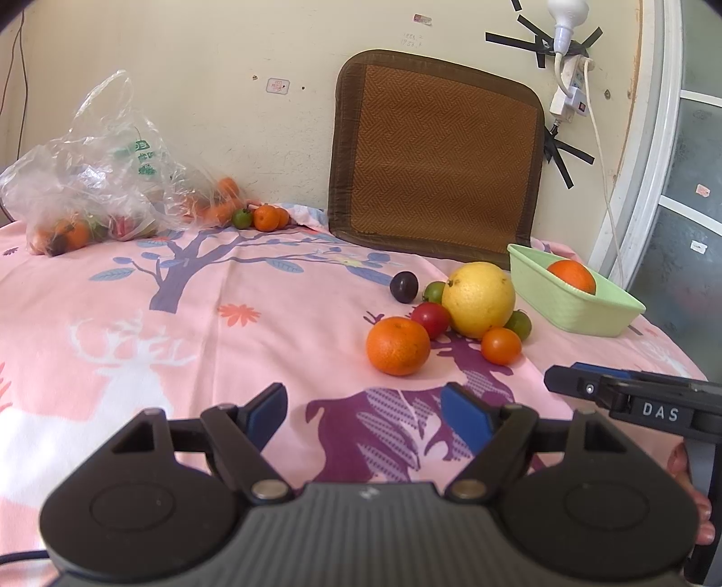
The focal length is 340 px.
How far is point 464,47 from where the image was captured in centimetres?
42.4

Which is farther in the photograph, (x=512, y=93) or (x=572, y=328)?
(x=512, y=93)

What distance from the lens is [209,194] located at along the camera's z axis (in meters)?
0.39

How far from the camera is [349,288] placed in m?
0.32

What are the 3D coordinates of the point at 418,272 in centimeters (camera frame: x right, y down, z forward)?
(5.9, -4.5, 39.9)

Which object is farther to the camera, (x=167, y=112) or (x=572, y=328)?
(x=167, y=112)

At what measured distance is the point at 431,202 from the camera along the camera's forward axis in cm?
54.2

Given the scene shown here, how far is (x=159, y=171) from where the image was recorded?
338 mm

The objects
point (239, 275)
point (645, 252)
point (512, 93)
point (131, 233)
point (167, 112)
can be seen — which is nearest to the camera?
point (239, 275)

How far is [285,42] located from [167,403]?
0.51m

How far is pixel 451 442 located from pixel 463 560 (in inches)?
5.36

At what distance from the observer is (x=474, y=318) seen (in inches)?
9.93

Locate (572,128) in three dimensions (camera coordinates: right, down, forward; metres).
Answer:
(0.422, -0.377, 0.528)

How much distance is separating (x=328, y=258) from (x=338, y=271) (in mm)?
38

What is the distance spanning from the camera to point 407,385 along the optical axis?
20.7cm

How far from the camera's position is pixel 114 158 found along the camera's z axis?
0.30 meters

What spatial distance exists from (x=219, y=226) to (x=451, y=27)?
49.5cm

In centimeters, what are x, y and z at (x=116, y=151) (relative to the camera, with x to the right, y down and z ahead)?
(-32.6, -20.6, 30.5)

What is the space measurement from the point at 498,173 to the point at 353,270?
0.36 m

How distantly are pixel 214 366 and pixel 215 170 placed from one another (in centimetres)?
40.7

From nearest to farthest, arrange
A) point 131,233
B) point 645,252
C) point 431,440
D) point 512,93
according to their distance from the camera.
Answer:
1. point 431,440
2. point 131,233
3. point 512,93
4. point 645,252

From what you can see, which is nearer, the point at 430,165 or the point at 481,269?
the point at 481,269

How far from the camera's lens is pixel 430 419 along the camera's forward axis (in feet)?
0.59
